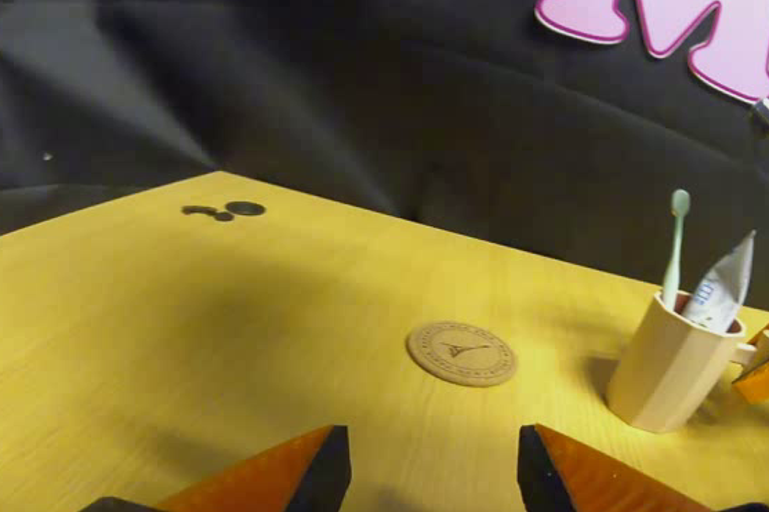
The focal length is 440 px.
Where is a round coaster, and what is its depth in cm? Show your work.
Pixel: (460, 353)
Edge pixels: (406, 340), (515, 367)
Apparent span = sqrt((515 - 406)^2 + (367 - 340)^2) = 112 px
Actual span: about 9.0 cm
Depth = focal length * actual span / apparent span = 440 * 9.0 / 112 = 35.4 cm
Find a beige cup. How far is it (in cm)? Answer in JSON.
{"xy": [681, 353], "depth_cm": 27.0}
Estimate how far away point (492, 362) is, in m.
0.34
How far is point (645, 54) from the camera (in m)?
0.48
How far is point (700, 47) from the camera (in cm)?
45.6
